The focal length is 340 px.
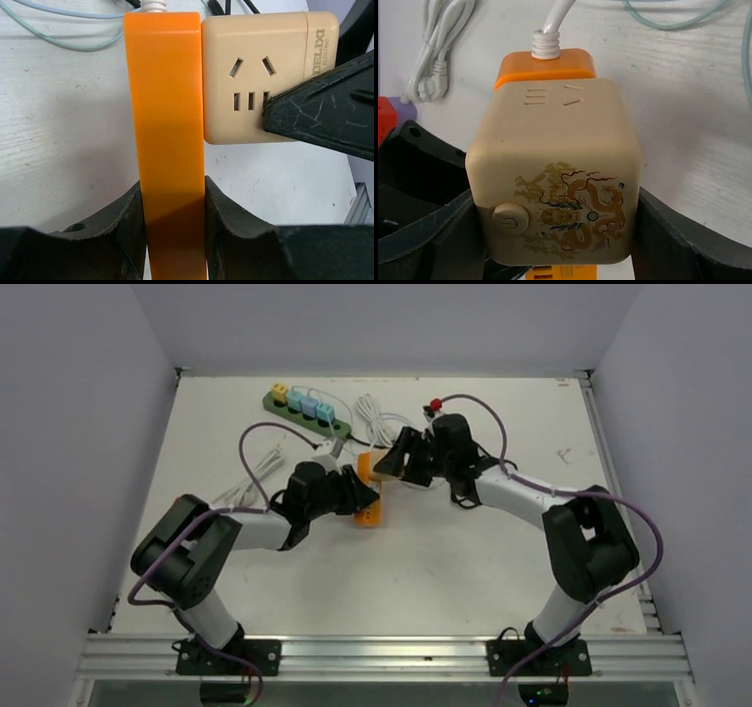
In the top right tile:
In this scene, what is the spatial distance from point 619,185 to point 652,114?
0.14 m

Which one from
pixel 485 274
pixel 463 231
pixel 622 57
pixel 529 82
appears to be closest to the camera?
pixel 463 231

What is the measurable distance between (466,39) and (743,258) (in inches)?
14.96

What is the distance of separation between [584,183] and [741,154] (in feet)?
0.43

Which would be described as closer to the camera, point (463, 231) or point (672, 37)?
point (463, 231)

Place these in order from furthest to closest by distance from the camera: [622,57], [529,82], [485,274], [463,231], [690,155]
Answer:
1. [622,57]
2. [690,155]
3. [485,274]
4. [529,82]
5. [463,231]

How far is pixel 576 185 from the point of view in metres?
0.11

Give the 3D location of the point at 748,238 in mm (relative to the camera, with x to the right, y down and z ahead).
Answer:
(109, 59, 198)

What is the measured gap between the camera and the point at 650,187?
0.788ft

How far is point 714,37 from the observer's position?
0.20m

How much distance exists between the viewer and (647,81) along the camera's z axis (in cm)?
23.5

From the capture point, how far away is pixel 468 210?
4.33 inches

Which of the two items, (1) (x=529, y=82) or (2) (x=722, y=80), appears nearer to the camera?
(1) (x=529, y=82)

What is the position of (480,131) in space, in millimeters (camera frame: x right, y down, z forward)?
(-29, -3, 115)

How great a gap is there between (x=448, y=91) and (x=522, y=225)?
1.147 feet

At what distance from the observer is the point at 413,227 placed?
94mm

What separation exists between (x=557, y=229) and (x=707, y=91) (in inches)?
5.57

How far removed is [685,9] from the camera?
0.21 meters

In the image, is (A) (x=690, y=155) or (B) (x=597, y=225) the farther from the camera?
(A) (x=690, y=155)

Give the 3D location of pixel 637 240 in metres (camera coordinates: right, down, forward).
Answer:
(0.027, 0.037, 0.124)

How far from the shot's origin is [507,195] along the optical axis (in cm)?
11.0

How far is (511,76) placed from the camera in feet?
0.49

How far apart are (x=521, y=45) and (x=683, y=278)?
0.928 ft
